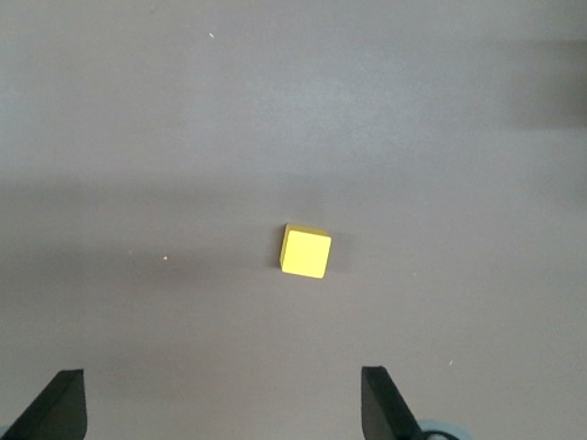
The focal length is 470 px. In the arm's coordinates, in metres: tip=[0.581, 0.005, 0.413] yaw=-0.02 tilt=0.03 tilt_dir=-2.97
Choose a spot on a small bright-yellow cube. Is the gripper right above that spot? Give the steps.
Small bright-yellow cube: at (306, 245)
Going straight down, the gripper lands at: (253, 212)
Gap right in the picture ≈ 0.063 m
Gap up in the picture ≈ -0.032 m
Picture right, in the arm's axes = (cos(yaw), sin(yaw)) = (cos(-0.02), sin(-0.02)) = (1.000, -0.020)
Picture up, in the arm's axes = (-sin(yaw), cos(yaw)) = (0.020, 1.000)
Move = gap right × picture right + gap up × picture up = 0.063 × (1.000, -0.020) + (-0.032) × (0.020, 1.000) = (0.062, -0.033) m
New position = tip + move = (0.581, 0.005) + (0.062, -0.033) = (0.643, -0.028) m
Length of the move = √(0.062² + (-0.033)²) = 0.070 m
Lined up (within 0.02 m)? 0.070 ≥ 0.02, so no
